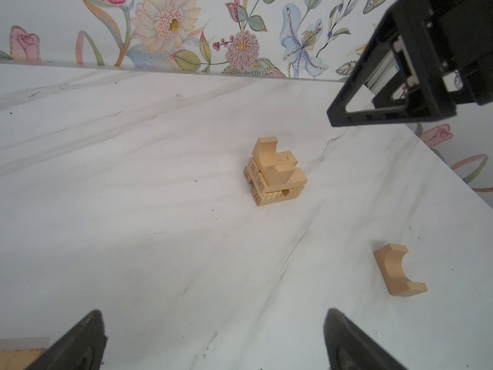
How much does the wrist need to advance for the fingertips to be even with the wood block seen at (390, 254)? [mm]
184mm.
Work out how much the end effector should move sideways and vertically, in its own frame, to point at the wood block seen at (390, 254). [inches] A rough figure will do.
Right 10in; down 5in.
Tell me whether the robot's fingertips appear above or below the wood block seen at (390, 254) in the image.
Below.
